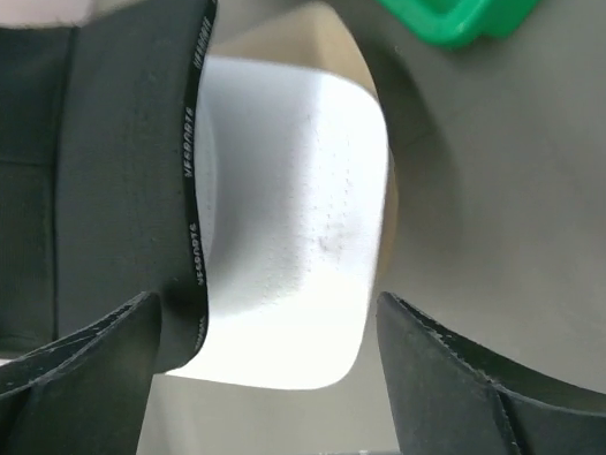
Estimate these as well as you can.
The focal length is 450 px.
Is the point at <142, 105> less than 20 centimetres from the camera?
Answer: Yes
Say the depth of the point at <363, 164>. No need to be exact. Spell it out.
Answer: Nineteen centimetres
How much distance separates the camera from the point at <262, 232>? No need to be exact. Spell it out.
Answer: Twenty centimetres
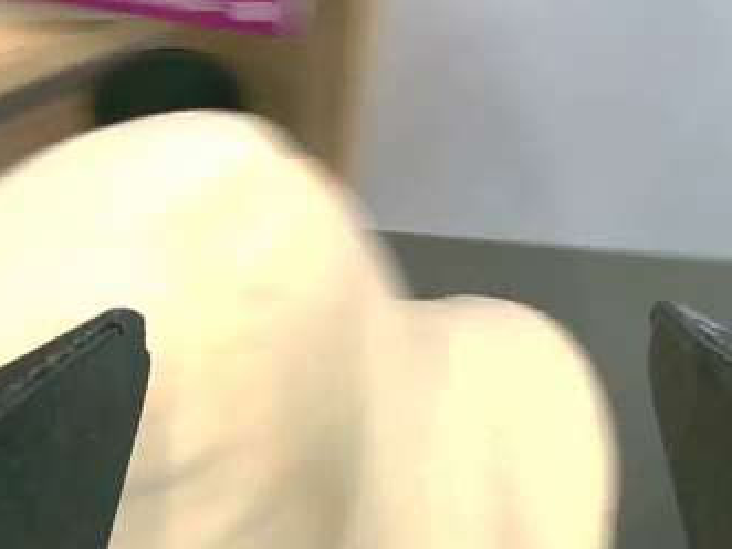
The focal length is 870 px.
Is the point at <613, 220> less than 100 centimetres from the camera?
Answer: Yes
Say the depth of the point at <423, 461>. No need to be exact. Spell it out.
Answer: Twenty-six centimetres
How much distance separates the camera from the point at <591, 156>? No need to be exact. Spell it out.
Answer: Seventy-five centimetres
